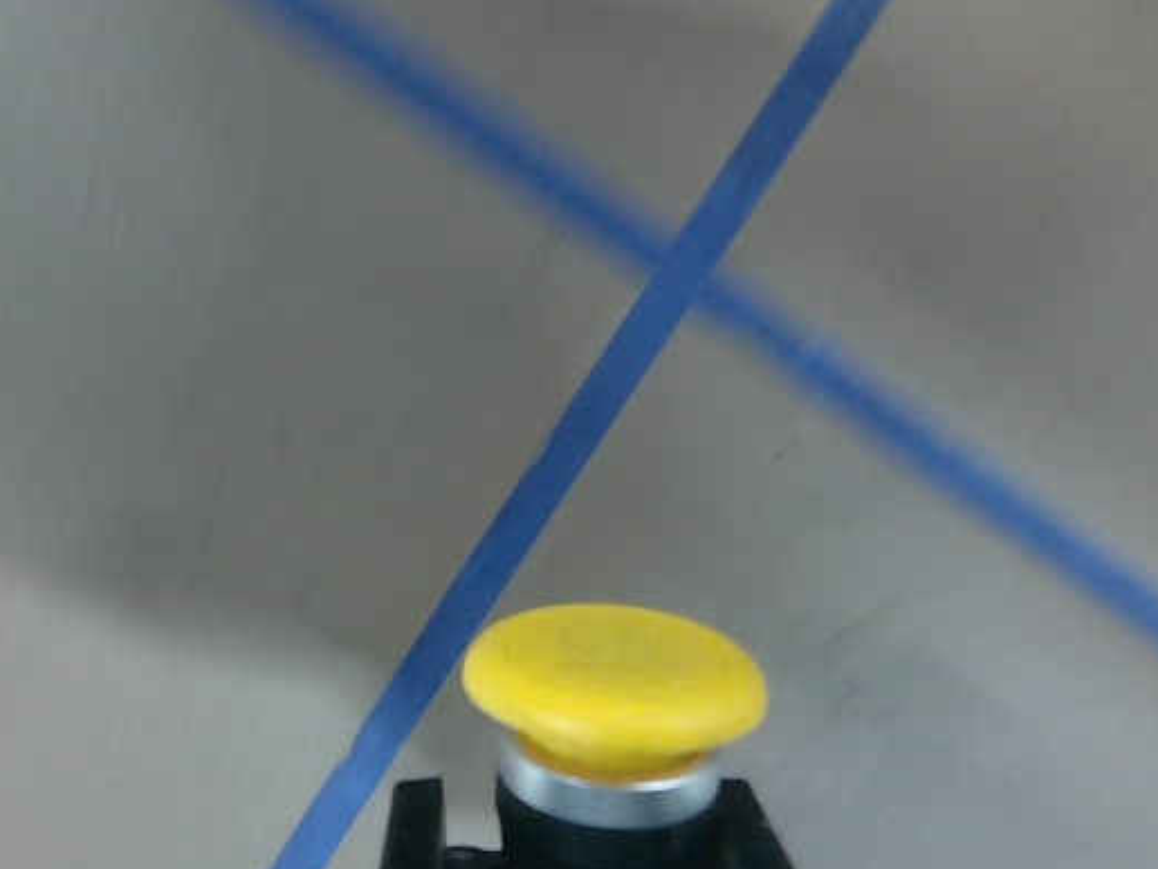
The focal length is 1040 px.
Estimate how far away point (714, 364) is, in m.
0.220
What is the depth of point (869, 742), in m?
0.233
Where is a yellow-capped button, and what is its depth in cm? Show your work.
Pixel: (613, 694)
Edge pixels: (467, 692), (766, 692)
Span in pixels = 766 - 467 = 299 px
True span ~ 3.8 cm
Distance from the camera = focal length * true span / span in pixels = 1040 * 3.8 / 299 = 13.2 cm
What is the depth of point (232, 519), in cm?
21.7
